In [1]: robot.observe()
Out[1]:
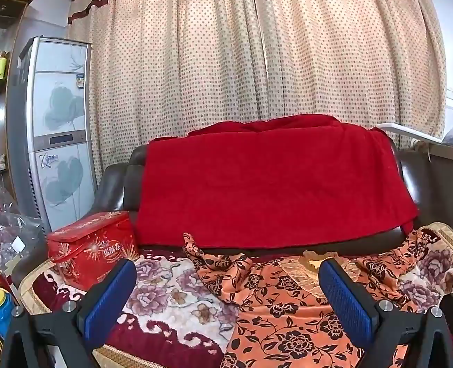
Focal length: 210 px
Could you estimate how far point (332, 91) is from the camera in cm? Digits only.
100.1
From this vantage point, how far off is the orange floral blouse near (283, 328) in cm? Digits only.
36.5
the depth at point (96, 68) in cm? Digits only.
116.4
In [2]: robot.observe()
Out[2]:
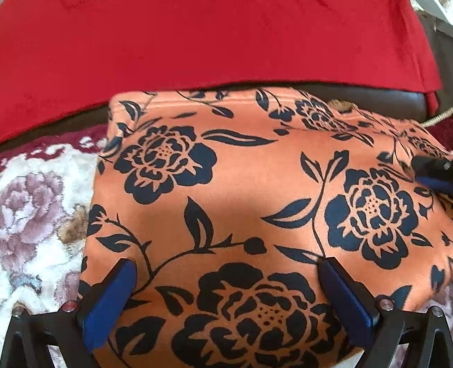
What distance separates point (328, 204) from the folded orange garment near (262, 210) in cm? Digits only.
4.2
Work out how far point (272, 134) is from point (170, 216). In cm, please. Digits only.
9.1
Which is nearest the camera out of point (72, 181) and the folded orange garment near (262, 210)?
folded orange garment near (262, 210)
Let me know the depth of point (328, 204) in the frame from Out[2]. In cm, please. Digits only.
12.0
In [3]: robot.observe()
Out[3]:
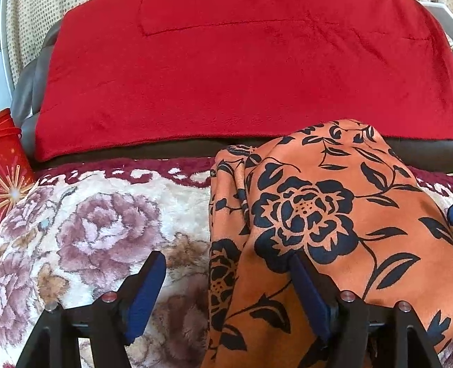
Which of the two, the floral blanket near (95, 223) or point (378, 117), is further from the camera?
point (378, 117)
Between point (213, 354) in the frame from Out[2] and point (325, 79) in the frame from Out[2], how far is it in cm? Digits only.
38.9
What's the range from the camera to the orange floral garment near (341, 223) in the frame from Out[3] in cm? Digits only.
11.8
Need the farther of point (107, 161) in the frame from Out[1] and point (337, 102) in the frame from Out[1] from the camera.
point (107, 161) in the frame from Out[1]
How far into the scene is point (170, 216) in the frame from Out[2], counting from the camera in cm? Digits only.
12.4
